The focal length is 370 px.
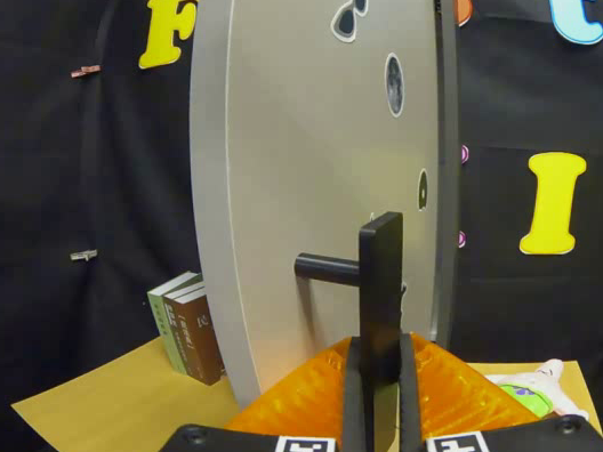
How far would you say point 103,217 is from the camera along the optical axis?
104.7 centimetres

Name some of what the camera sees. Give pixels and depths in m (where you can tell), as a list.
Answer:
- table (119,424)
- cabinet door (313,132)
- book spines (190,330): 0.688 m

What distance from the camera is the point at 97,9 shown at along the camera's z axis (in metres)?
0.931

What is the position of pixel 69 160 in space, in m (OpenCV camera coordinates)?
(-0.719, -0.192, 0.964)

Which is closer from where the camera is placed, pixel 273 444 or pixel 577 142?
pixel 273 444

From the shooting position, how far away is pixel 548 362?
581 millimetres

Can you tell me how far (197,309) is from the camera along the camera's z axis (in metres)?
0.699

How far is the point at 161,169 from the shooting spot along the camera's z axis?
0.987 metres

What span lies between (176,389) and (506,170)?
36.75 inches

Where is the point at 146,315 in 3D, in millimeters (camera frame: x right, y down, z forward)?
(-509, 338, 1113)

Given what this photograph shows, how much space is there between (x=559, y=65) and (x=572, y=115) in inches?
5.78

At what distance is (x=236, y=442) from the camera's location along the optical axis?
74 mm

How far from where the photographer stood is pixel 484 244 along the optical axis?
0.828 metres

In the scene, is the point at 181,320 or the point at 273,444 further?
the point at 181,320

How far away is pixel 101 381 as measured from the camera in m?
0.701

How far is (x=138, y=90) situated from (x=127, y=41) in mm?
204

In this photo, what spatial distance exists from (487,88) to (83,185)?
116.6 centimetres

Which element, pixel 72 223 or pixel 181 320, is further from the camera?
pixel 72 223
